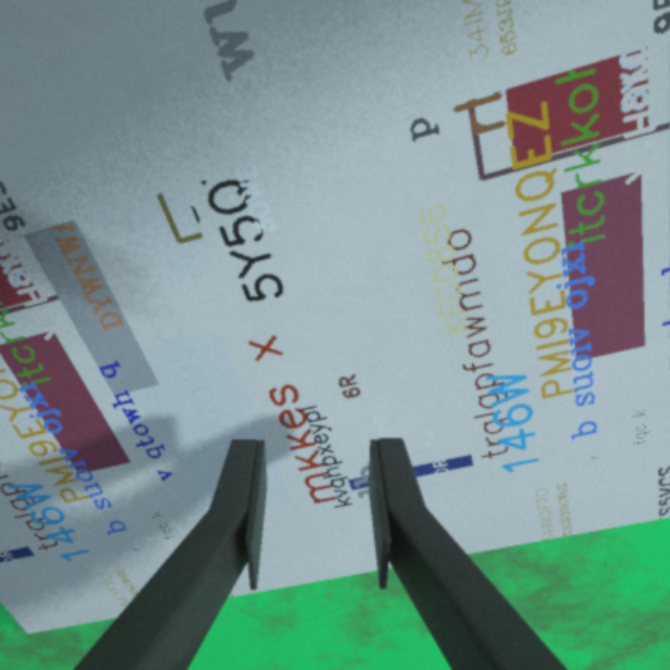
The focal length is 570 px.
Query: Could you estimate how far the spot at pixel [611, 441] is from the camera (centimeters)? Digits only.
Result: 18.9
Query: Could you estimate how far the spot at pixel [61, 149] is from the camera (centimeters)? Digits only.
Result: 14.1
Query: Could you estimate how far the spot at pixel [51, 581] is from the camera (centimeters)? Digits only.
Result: 22.1
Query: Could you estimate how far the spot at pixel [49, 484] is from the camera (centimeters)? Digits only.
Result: 19.6
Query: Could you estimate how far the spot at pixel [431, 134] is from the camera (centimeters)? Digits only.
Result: 14.1
